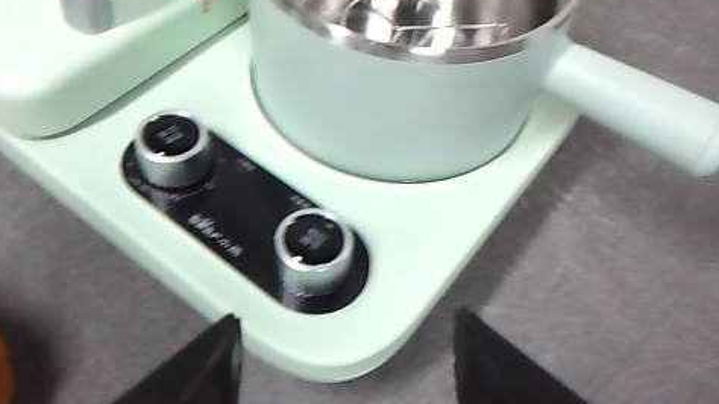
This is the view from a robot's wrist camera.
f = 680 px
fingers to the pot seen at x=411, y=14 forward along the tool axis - 27 cm
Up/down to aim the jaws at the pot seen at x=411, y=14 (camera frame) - Up
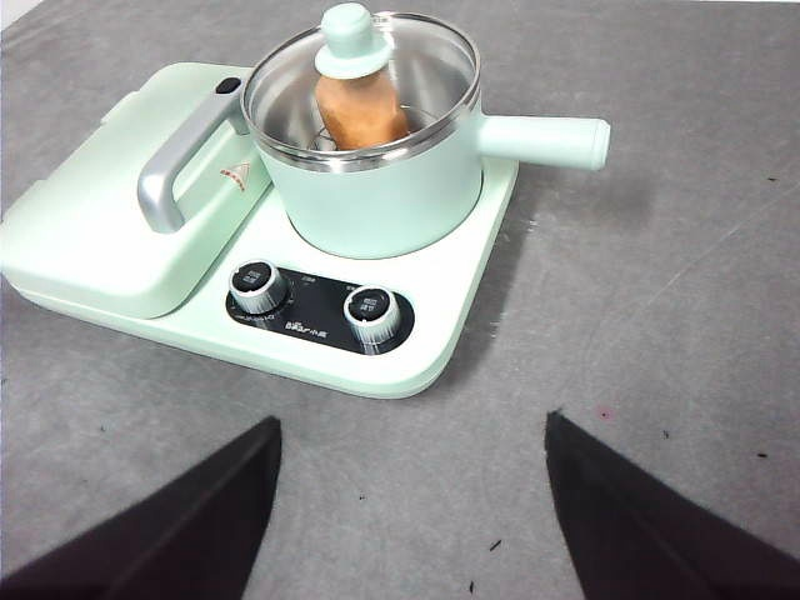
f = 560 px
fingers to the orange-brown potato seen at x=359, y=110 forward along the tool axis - 28 cm
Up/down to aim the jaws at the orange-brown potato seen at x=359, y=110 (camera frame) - Up
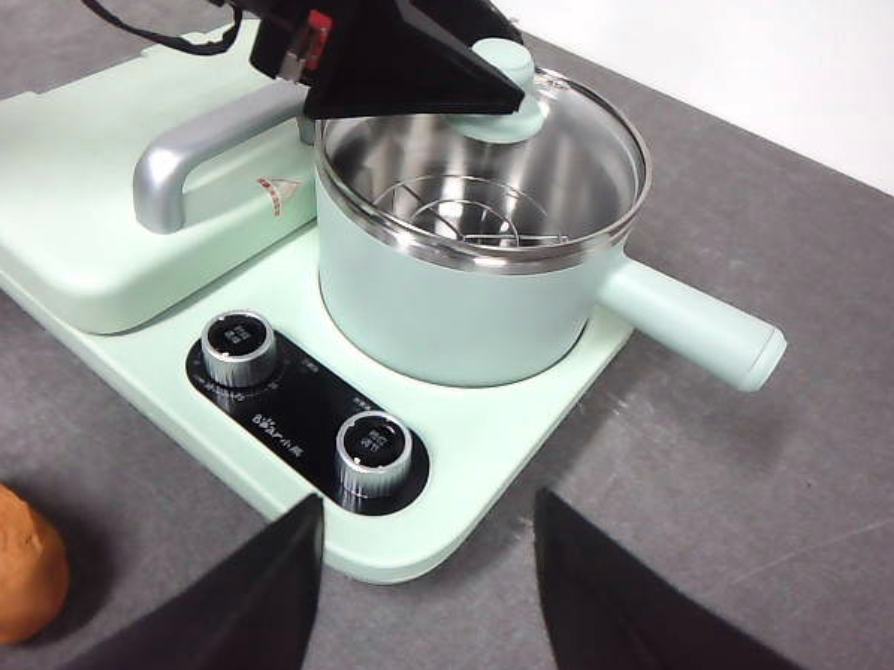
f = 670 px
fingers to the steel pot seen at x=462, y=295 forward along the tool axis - 17 cm
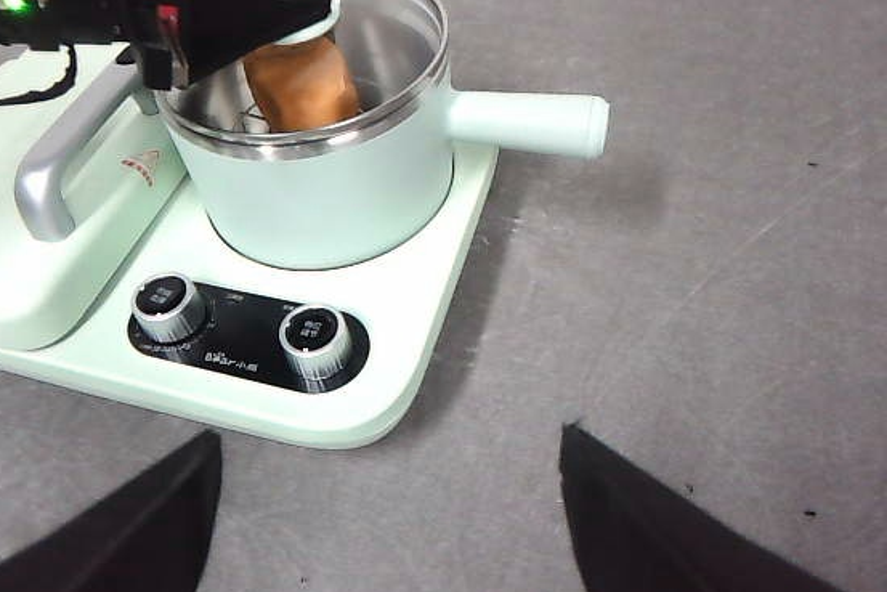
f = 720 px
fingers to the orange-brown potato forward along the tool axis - 28 cm
